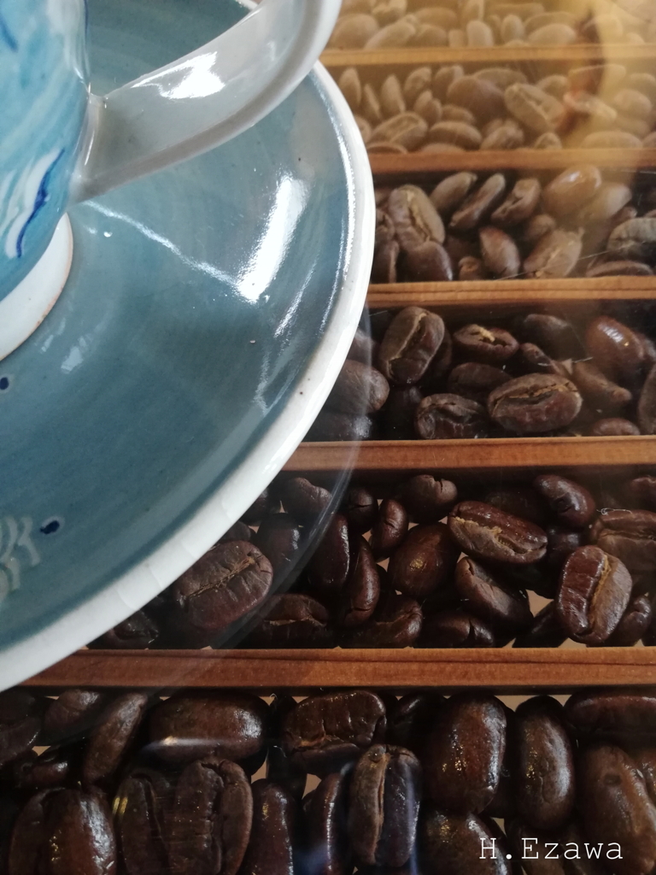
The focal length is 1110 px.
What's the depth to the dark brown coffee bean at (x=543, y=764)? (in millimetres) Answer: The depth is 99 millimetres.
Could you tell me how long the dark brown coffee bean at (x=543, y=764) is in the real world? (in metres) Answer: About 0.012 metres, I think.
